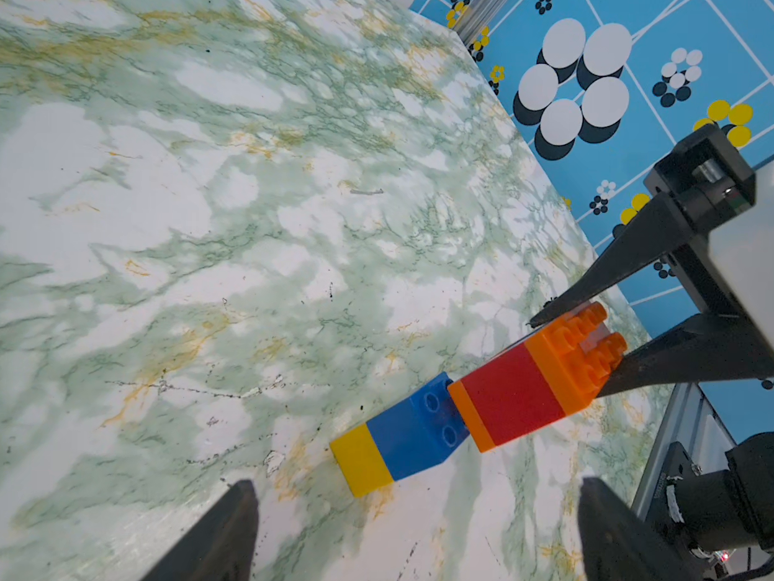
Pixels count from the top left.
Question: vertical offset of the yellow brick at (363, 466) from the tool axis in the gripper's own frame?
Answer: Go 4.2 inches down.

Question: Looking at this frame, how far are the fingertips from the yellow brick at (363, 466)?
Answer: The yellow brick at (363, 466) is 5.7 inches away.

